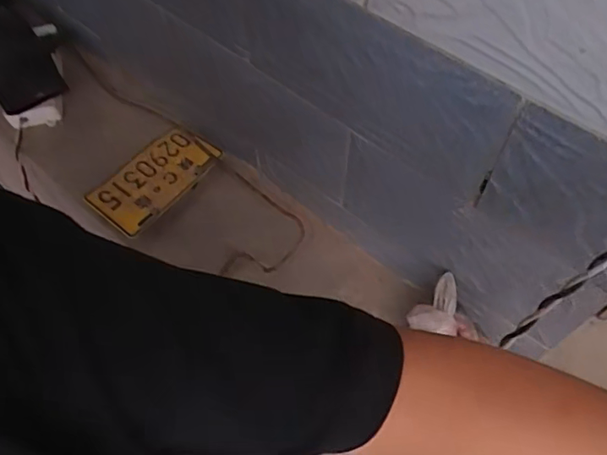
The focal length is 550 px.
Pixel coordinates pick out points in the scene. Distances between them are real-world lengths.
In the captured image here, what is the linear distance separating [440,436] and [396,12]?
0.985 feet

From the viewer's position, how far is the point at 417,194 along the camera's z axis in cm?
55.8

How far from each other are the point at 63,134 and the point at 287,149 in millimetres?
383

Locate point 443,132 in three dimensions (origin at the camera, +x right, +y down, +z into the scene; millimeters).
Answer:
(118, -80, 459)

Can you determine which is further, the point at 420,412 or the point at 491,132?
the point at 491,132

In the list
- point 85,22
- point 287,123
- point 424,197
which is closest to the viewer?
point 424,197

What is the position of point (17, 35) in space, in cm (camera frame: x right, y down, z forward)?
(-45.7, -30.7, 87.3)

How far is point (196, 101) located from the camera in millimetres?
774

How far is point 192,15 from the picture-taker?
620 mm

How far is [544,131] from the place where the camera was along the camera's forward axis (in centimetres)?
38.6

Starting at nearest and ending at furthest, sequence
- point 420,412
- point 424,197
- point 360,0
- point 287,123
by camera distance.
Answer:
point 420,412, point 360,0, point 424,197, point 287,123

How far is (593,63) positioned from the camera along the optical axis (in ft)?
1.060

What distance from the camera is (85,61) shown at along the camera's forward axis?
2.959ft

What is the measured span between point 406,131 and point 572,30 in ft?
0.636

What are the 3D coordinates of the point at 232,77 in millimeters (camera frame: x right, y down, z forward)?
(-87, -182, 664)

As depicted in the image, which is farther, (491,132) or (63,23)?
(63,23)

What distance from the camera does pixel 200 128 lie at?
82.3 cm

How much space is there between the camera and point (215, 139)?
0.818 meters

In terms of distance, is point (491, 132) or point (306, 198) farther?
point (306, 198)

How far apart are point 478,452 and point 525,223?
264 mm

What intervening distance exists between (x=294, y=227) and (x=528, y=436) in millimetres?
474

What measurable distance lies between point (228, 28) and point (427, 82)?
0.265 metres

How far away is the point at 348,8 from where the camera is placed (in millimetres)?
436
